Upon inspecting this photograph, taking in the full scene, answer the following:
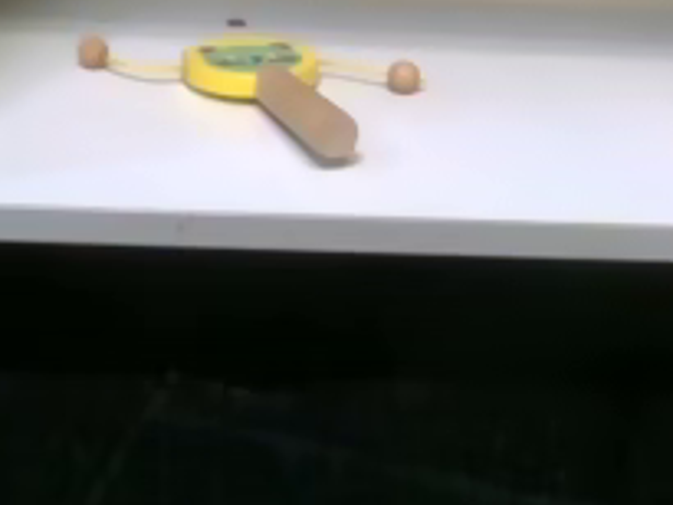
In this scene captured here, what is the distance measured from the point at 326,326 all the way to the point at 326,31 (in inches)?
4.86

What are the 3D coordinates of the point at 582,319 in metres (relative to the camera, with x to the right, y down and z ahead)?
(0.097, 0.026, 0.442)

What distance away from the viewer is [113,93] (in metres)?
0.37

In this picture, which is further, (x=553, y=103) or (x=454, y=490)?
(x=553, y=103)

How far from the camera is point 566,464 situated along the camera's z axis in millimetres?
368

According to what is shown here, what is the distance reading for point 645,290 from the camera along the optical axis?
0.47m

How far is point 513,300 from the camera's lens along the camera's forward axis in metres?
0.45

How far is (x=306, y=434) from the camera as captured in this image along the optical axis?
368 millimetres

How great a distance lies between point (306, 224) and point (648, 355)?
0.573 ft

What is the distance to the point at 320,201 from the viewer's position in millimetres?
317

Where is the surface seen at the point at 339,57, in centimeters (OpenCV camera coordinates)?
(0.1, -7.7, 42.1)

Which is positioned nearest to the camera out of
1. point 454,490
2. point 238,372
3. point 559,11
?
point 454,490

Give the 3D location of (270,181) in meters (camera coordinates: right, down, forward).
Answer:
(-0.020, -0.022, 0.327)

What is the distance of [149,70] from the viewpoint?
39.4 centimetres

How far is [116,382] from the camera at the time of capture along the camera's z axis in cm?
38.2

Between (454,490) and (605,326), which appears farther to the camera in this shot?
(605,326)

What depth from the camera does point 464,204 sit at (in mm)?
323

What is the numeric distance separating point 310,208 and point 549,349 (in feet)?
0.48

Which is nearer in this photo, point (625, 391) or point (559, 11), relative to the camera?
point (625, 391)

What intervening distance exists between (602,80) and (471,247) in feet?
0.46

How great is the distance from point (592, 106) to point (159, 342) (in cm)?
18.3

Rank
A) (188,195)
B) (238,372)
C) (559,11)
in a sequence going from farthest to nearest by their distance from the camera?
(559,11) → (238,372) → (188,195)
